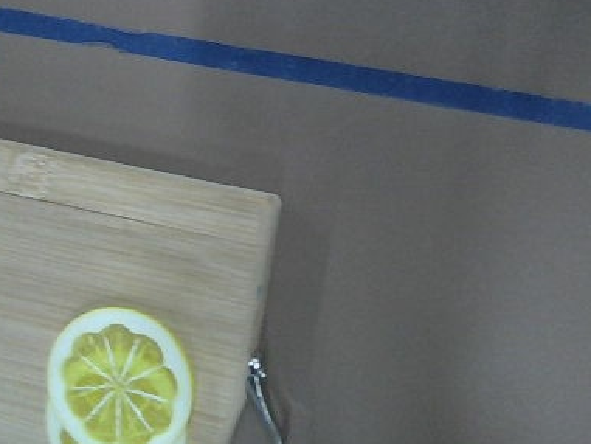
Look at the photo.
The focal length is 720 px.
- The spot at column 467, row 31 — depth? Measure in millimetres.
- 260 mm
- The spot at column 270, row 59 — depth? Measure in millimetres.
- 274 mm
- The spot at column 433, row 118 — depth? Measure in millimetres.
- 267 mm
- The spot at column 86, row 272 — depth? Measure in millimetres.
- 281 mm
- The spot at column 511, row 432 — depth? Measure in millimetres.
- 280 mm
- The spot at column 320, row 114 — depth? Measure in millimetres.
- 274 mm
